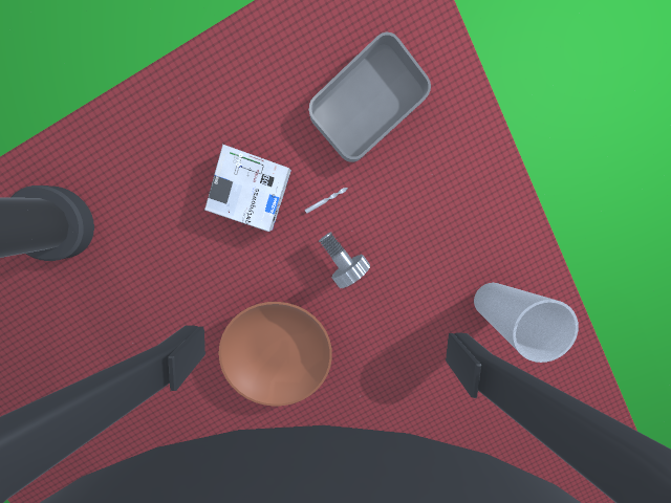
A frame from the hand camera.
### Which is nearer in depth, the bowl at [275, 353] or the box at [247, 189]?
box

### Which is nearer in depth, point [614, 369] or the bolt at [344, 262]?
bolt at [344, 262]

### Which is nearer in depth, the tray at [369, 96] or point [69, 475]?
tray at [369, 96]

